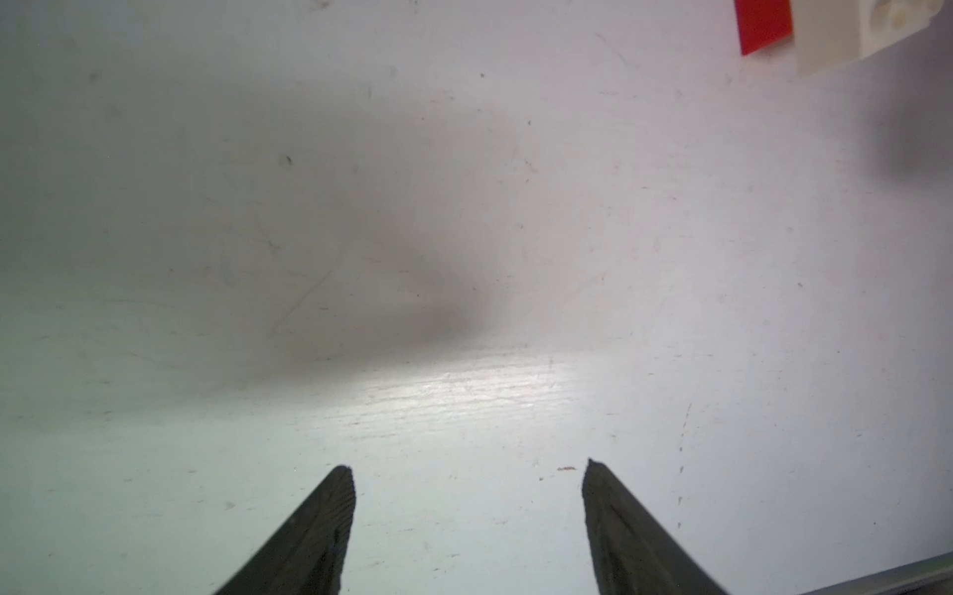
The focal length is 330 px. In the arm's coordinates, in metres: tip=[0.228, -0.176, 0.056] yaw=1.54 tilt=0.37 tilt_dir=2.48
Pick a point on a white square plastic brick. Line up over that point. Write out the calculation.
White square plastic brick: pixel (842, 29)
Spot straight below the gripper: (447, 400)
Offset right in the image ≈ 0.128 m
Offset up in the image ≈ 0.127 m
Image right, in the arm's axes = (cos(yaw), sin(yaw)) = (cos(1.54), sin(1.54)) = (0.031, 1.000)
Image up, in the arm's axes = (-sin(yaw), cos(yaw)) = (-1.000, 0.031)
Move = offset right · image right + offset up · image up = 0.128 · (0.031, 1.000) + 0.127 · (-1.000, 0.031) = (-0.123, 0.132) m
Goal = tip + move = (0.228, -0.176) + (-0.123, 0.132) = (0.105, -0.044) m
Length of the move = √((-0.123)² + 0.132²) = 0.180 m
Lined up before moving (within 0.02 m)? 0.180 ≥ 0.02, so no
